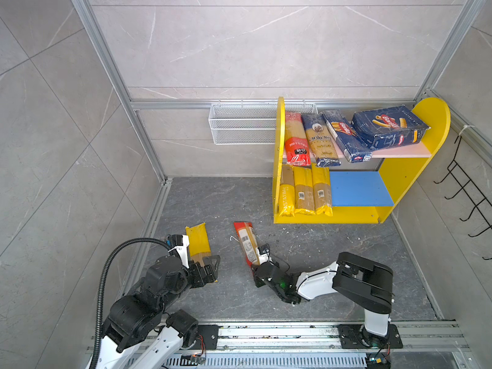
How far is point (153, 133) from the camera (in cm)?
106.0
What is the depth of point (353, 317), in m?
0.798
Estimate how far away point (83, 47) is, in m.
0.715
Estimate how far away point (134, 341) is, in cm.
42.3
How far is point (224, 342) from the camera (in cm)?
74.6
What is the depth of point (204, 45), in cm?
77.9
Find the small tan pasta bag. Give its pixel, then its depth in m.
(199, 248), 0.951 m
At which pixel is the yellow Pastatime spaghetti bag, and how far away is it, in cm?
(287, 192), 92.7 cm
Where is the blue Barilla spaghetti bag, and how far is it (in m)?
(357, 148), 0.690 m
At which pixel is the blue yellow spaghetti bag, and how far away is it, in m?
(323, 148), 0.711 m
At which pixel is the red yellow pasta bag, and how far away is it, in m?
(297, 152), 0.682 m
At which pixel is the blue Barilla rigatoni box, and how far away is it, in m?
(391, 126), 0.731 m
